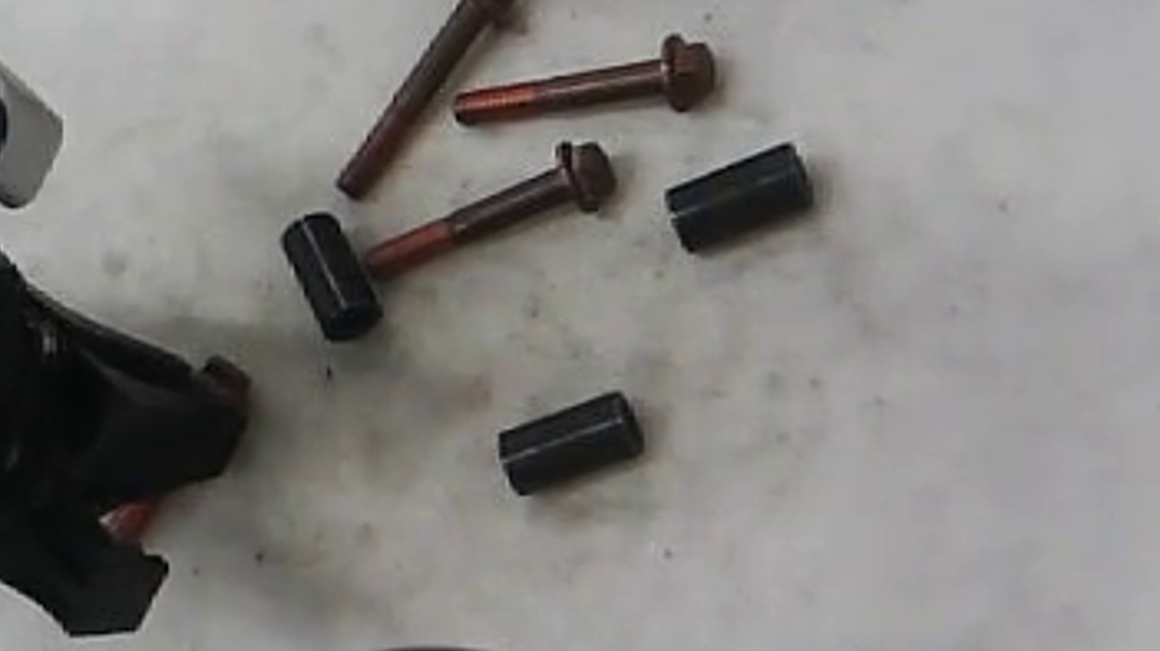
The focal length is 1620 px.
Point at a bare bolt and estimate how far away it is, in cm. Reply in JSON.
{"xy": [583, 180], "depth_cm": 42.8}
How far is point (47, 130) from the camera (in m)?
0.358
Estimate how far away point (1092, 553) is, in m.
0.369
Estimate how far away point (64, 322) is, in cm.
42.6
